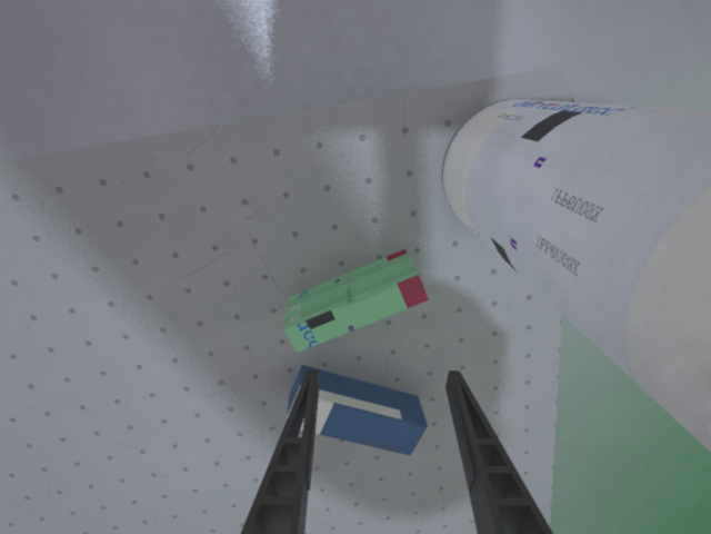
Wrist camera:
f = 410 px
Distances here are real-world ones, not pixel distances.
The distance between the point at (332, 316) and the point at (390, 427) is 0.07 m.
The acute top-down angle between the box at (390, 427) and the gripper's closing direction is 21°.
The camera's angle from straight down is 24°.
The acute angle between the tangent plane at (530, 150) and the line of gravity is 0°.
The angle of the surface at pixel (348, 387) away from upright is 0°.
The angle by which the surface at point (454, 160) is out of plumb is 0°.
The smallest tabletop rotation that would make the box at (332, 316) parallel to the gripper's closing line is 23°.
